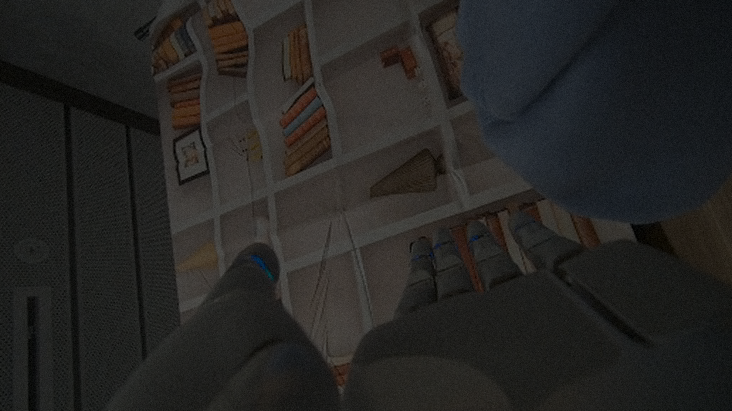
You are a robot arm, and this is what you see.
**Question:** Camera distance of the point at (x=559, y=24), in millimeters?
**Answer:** 96 millimeters

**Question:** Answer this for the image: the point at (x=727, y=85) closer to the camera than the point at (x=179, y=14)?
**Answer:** Yes

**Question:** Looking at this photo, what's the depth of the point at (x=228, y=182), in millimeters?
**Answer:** 700 millimeters

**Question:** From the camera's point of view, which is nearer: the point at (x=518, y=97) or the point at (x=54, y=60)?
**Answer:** The point at (x=518, y=97)

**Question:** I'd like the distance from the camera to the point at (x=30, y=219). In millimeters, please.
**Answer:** 1131 millimeters

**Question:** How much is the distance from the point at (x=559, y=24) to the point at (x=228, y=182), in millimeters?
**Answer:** 695 millimeters

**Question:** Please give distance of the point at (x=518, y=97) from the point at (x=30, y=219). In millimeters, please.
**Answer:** 1508 millimeters

